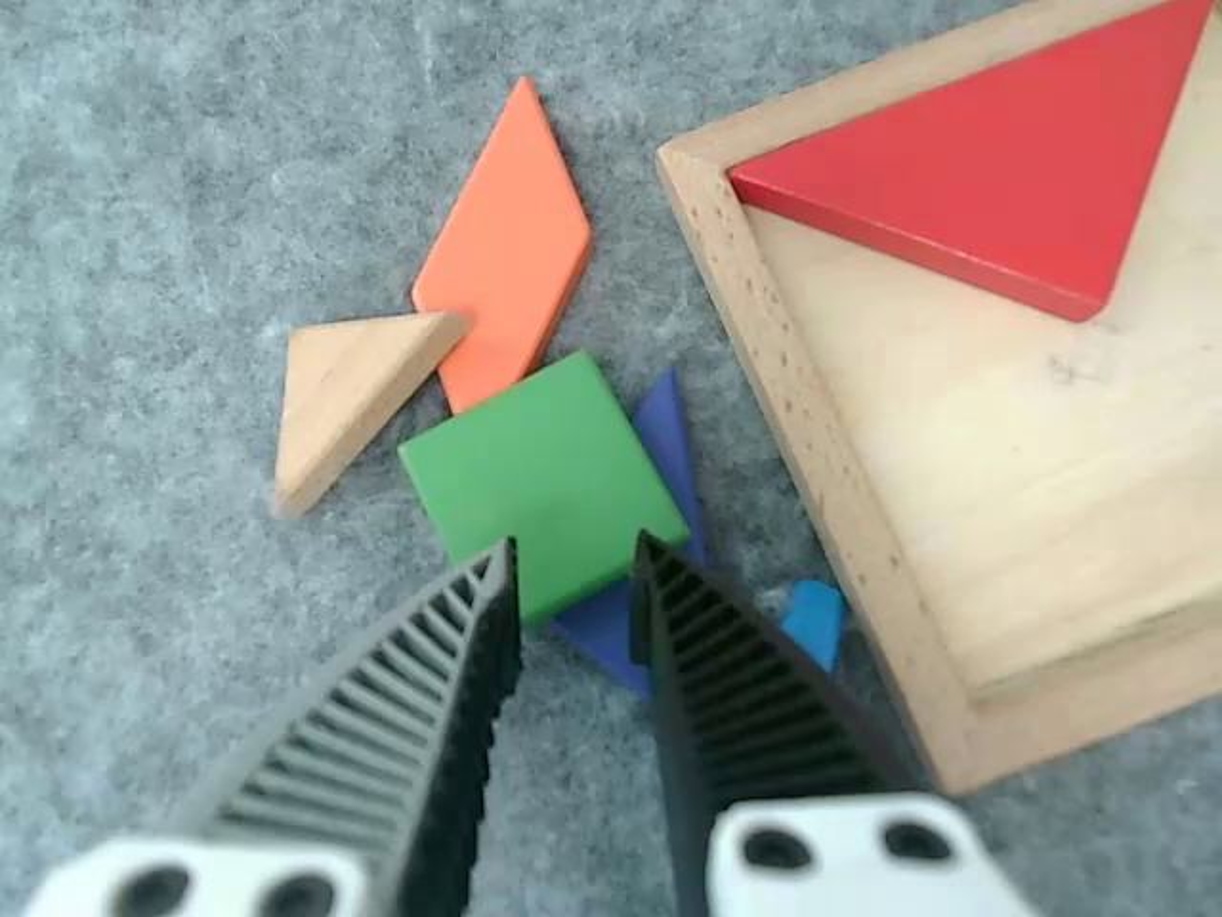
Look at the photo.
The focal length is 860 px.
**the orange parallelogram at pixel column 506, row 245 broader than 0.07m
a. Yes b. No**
b

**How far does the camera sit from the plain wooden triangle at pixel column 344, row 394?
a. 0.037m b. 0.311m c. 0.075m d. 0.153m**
d

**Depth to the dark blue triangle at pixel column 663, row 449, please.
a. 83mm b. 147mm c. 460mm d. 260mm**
b

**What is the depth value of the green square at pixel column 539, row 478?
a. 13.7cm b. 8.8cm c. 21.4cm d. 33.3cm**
a

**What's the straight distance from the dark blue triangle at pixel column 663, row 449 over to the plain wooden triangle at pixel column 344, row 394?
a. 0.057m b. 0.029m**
a

